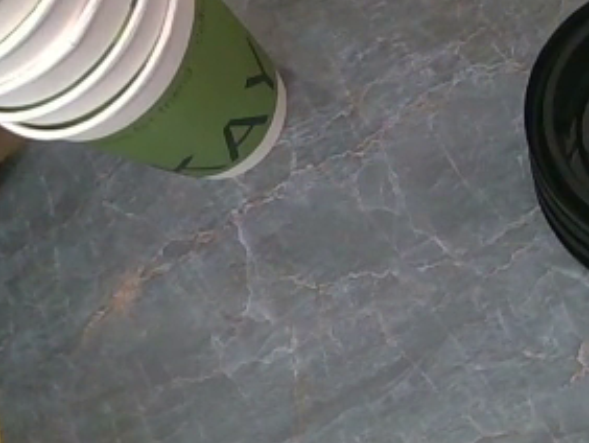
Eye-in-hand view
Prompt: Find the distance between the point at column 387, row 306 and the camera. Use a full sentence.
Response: The estimated depth of the point at column 387, row 306 from the camera is 0.318 m.

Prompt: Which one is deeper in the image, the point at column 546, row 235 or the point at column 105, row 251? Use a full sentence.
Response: Of the point at column 105, row 251 and the point at column 546, row 235, the more distant from the viewpoint is the point at column 105, row 251.

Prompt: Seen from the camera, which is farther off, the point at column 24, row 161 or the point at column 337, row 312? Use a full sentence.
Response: Between the point at column 24, row 161 and the point at column 337, row 312, the more distant from the lens is the point at column 24, row 161.

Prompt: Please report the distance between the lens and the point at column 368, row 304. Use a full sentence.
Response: Seen from the camera, the point at column 368, row 304 lies at a depth of 0.321 m.

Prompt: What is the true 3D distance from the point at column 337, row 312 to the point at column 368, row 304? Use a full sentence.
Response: The 3D distance between the point at column 337, row 312 and the point at column 368, row 304 comes to 0.013 m.

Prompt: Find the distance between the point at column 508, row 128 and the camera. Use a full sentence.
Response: The point at column 508, row 128 appears at a camera distance of 0.311 m.

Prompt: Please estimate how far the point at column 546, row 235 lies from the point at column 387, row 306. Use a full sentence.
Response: The distance of the point at column 546, row 235 from the point at column 387, row 306 is about 0.065 m.

